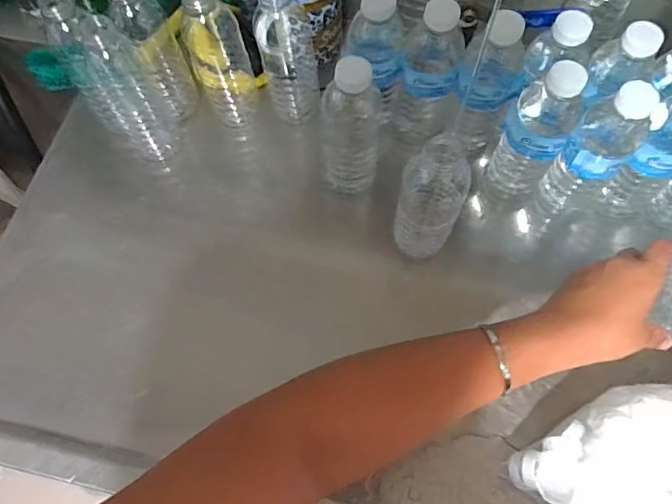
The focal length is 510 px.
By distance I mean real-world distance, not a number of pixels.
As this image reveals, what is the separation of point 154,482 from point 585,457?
335mm

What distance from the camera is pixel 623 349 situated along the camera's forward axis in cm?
38.4

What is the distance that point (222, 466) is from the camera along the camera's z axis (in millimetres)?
289

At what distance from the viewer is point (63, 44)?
0.500 meters

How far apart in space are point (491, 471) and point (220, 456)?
28.3 centimetres

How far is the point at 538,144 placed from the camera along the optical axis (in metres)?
0.472

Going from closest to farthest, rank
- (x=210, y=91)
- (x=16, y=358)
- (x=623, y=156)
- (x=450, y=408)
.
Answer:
(x=450, y=408) < (x=623, y=156) < (x=16, y=358) < (x=210, y=91)

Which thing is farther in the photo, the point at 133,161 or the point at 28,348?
the point at 133,161

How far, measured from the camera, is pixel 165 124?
613mm

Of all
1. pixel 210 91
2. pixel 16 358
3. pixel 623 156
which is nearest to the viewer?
pixel 623 156

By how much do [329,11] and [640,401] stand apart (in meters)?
0.505

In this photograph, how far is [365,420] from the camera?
33.2 cm

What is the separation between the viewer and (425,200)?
0.471 metres

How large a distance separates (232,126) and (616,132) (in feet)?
1.367

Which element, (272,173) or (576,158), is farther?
(272,173)

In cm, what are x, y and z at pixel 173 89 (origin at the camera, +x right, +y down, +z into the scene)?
(-19.4, -19.4, 60.7)

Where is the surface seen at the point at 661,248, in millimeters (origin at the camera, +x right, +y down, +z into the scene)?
(261, -3, 402)

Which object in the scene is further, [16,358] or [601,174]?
[16,358]

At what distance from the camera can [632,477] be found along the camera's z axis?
0.397m

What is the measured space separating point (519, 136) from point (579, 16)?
0.111 m

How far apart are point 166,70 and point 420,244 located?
35.7 centimetres

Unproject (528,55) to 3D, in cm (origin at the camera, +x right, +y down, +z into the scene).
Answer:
(18.5, -18.8, 48.2)

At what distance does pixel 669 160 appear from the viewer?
1.511ft
